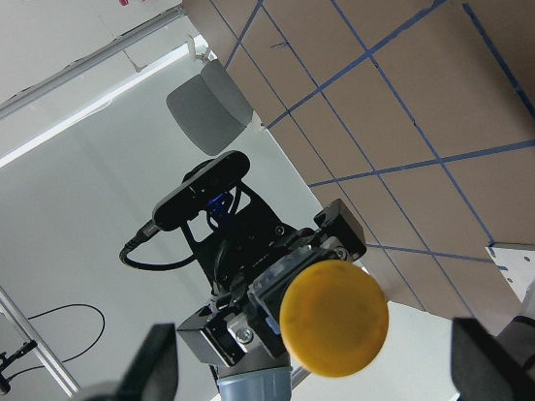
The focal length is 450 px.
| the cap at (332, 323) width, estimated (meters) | 0.038 |
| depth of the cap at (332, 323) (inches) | 6.2 |
